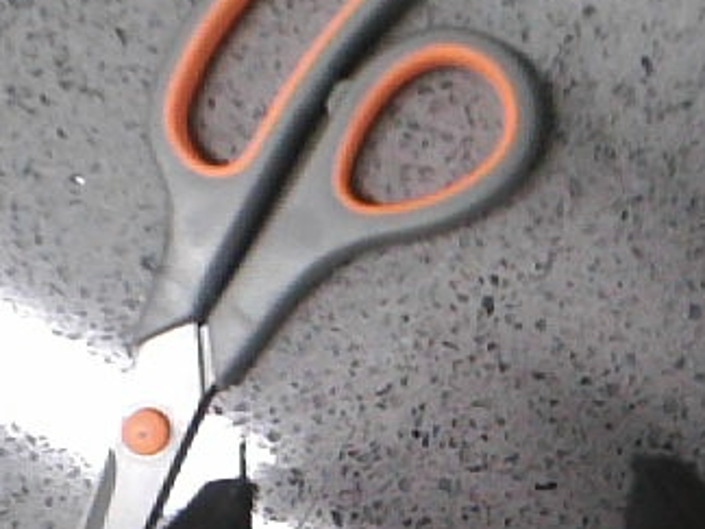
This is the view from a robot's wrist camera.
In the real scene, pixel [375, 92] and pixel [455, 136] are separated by 2.1 centimetres, point to point.
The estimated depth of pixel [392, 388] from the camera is 22.8 centimetres.
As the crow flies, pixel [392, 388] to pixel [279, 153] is 5.5 centimetres.
